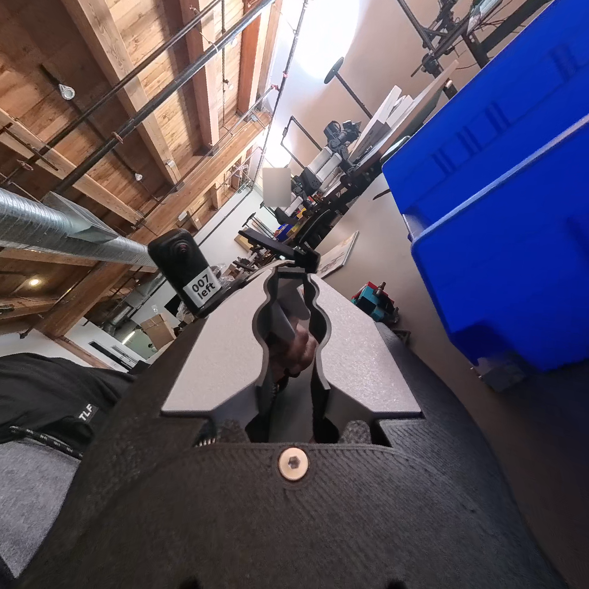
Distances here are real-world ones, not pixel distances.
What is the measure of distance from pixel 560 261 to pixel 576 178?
1.14 inches

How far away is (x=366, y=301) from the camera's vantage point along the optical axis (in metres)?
0.233

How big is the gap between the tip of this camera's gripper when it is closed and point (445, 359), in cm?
12.1

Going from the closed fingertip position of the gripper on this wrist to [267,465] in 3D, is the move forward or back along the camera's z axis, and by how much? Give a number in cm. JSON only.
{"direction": "back", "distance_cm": 10.3}

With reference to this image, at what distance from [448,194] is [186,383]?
0.288 m

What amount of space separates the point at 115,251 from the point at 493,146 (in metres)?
4.601

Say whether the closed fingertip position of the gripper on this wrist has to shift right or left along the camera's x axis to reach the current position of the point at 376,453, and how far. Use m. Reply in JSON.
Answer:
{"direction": "right", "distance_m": 0.019}

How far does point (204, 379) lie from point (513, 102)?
1.012ft

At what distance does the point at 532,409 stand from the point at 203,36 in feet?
14.923

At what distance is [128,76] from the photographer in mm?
2450

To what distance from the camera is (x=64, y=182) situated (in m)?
2.675

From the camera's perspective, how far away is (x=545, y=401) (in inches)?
4.48

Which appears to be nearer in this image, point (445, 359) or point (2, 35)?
point (445, 359)

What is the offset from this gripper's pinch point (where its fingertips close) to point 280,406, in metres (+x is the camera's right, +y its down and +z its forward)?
(-0.015, 0.146, 0.139)

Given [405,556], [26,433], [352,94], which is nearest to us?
[405,556]

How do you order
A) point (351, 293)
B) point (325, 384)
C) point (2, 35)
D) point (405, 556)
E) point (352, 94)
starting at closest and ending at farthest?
point (405, 556)
point (325, 384)
point (351, 293)
point (2, 35)
point (352, 94)

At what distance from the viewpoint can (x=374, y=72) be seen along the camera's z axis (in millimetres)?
3596

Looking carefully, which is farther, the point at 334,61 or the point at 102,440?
the point at 334,61

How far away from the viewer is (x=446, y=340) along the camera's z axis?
17.8 centimetres

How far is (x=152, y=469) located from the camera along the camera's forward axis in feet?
0.171

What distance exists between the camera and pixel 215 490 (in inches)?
1.83

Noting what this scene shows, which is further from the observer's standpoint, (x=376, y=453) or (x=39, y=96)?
(x=39, y=96)

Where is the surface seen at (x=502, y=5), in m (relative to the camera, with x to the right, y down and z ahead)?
(1.821, -2.533, 2.162)

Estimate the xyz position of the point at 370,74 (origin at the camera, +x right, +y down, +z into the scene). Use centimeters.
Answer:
(111.8, -325.8, 365.3)

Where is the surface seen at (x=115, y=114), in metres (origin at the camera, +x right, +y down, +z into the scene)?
(-2.274, -2.293, 3.144)

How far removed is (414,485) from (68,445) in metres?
0.344

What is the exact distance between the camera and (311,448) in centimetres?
5.3
